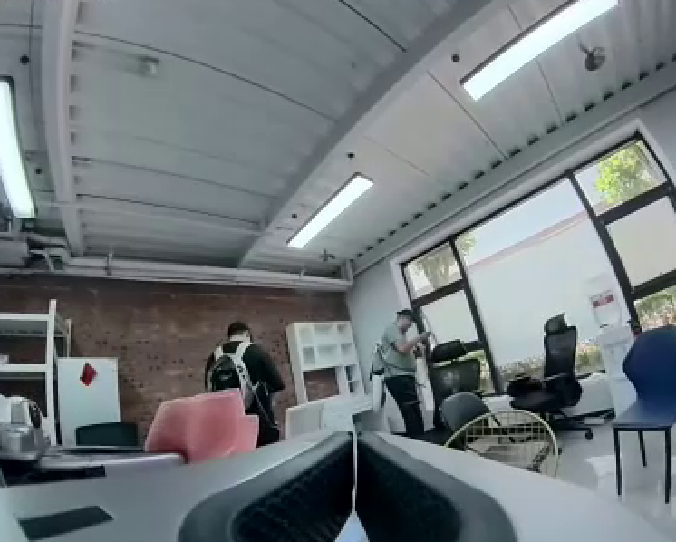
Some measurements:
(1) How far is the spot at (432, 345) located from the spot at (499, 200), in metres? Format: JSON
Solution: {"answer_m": 2.11}
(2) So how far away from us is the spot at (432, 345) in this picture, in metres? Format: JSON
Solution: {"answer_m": 3.63}
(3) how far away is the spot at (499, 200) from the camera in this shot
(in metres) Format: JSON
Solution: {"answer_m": 2.87}
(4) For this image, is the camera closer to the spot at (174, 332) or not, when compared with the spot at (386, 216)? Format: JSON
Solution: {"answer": true}
